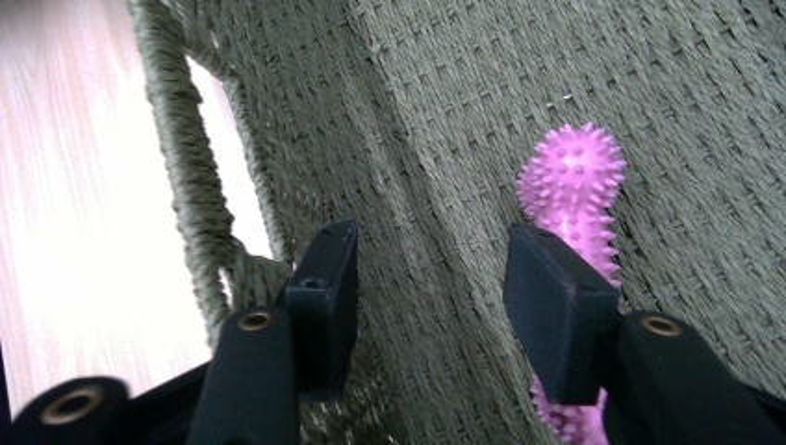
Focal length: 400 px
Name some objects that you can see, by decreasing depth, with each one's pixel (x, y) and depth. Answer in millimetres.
green woven basket: [416, 123], 217 mm
pink spiky dog toy: [575, 175], 162 mm

